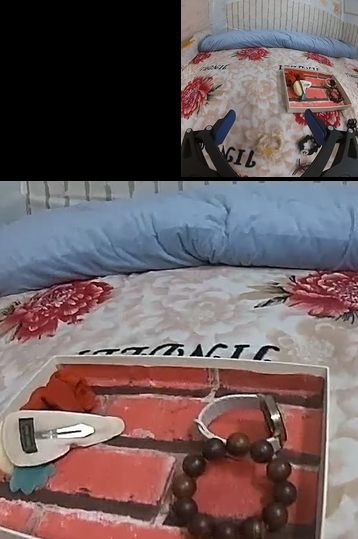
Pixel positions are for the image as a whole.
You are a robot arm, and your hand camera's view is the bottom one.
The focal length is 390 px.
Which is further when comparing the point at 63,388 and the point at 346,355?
the point at 346,355

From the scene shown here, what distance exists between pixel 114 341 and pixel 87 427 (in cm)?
21.5

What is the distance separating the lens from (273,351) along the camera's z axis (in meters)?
0.47

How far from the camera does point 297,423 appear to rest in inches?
13.64

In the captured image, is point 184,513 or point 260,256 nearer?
point 184,513

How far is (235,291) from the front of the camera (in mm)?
658

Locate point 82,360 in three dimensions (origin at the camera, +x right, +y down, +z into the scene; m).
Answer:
(-0.118, -0.004, 0.465)

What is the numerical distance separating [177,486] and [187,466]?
0.060ft

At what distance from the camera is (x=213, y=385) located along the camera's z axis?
419 millimetres

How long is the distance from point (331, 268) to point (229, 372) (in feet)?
1.39

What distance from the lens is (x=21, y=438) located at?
0.34 m

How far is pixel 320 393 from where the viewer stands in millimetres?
378

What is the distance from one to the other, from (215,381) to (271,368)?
6.3cm

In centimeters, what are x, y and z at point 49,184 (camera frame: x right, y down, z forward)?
(-48.8, -62.9, 123.2)

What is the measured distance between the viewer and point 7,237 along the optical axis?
0.96m

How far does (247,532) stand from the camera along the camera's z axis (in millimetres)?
239

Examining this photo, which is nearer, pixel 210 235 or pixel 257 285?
pixel 257 285
